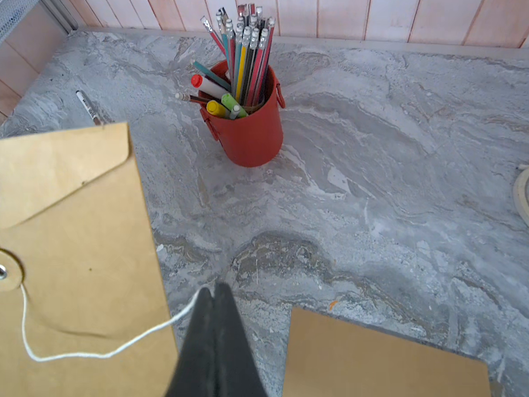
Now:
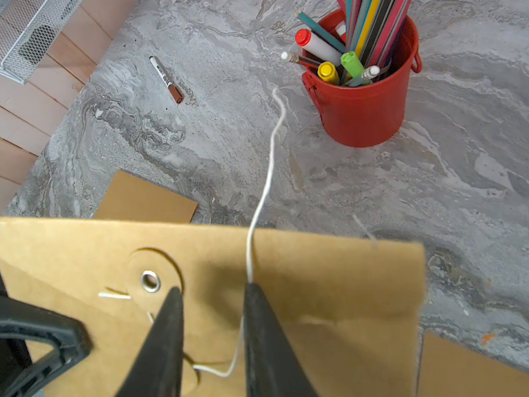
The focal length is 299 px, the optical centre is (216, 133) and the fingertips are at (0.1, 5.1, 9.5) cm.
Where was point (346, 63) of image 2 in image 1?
[224, 101]
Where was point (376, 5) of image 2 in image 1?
[243, 60]
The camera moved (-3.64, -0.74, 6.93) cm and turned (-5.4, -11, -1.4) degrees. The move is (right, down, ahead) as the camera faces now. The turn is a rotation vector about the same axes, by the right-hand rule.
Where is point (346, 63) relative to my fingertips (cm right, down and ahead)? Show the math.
In image 1: (224, 101)
Lens distortion: small
Corrected for the turn = (224, 101) rotated by (5.4, 11, 1.4) degrees = (284, 72)
Parallax in x = 284 - 346 = -62 px
Pixels from centre = 284 - 216 = 68 px
Depth = (focal length * move right - pixels from centre * move ahead) / parallax = (299 * (-3.64) - 68 * 6.93) / (-62) = (-1088.36 - 471.24) / (-62) = -1559.6 / (-62) = 25.2 cm
Right of the camera ~ 10.9 cm
Down from the camera ~ -5.5 cm
From the fingertips = (right, down, depth) - fingertips = (10.9, -5.5, 25.2) - (0.1, 5.1, 9.5) = (10.8, -10.6, 15.7) cm
Between the fingers? no
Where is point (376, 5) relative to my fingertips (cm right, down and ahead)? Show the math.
In image 1: (243, 60)
Lens distortion: small
Corrected for the turn = (243, 60) rotated by (5.4, 11, 1.4) degrees = (307, 27)
Parallax in x = 307 - 376 = -69 px
Pixels from centre = 307 - 216 = 91 px
Depth = (focal length * move right - pixels from centre * move ahead) / parallax = (299 * (-3.64) - 91 * 6.93) / (-69) = (-1088.36 - 630.63) / (-69) = -1718.99 / (-69) = 24.9 cm
Right of the camera ~ 13.3 cm
Down from the camera ~ -9.9 cm
From the fingertips = (right, down, depth) - fingertips = (13.3, -9.9, 24.9) - (0.1, 5.1, 9.5) = (13.2, -15.0, 15.4) cm
Between the fingers? no
